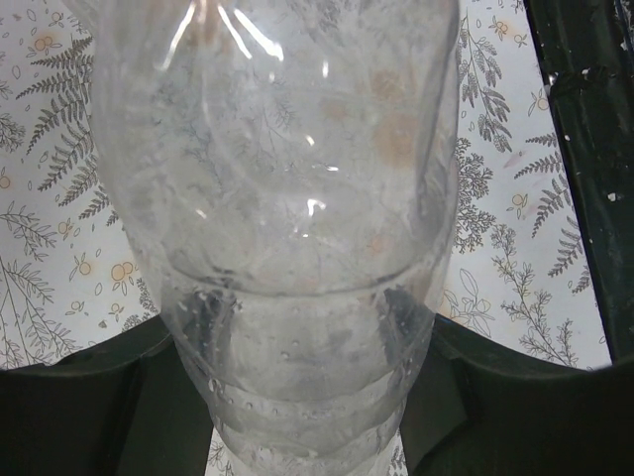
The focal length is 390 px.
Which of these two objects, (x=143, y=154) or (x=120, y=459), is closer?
(x=120, y=459)

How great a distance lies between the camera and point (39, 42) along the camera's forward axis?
0.287 metres

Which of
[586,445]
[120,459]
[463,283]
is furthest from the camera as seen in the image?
[463,283]

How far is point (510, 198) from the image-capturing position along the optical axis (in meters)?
0.272

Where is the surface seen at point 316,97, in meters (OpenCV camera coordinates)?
(0.005, -0.105, 0.283)

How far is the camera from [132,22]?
0.923 ft

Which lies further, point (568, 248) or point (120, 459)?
point (568, 248)

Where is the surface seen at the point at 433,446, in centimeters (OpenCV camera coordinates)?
(2.9, 4.8, 9.0)

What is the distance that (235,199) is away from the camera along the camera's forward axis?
0.900 feet

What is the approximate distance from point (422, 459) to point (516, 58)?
290 millimetres

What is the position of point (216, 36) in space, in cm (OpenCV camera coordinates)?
(-6.9, -15.2, 28.6)

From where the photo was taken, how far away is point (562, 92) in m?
0.280

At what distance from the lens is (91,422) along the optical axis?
60 mm

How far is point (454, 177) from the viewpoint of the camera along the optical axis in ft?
0.904

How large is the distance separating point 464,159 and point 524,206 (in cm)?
5.4

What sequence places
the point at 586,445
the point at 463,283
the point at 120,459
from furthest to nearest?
the point at 463,283
the point at 120,459
the point at 586,445

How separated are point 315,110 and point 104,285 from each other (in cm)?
19.5

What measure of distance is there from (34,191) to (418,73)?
29.0 centimetres

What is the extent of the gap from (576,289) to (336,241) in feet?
0.556

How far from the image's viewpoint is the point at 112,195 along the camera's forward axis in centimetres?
27.8

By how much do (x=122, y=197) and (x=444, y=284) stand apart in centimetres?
23.6

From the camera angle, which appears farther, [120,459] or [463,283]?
[463,283]

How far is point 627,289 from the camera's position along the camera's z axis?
26.8cm
